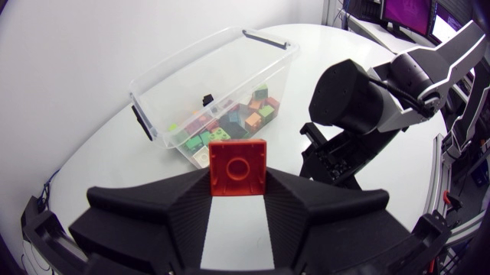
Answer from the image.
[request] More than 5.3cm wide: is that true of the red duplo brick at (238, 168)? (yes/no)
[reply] No.
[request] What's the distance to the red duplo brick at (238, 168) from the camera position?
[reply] 96mm.
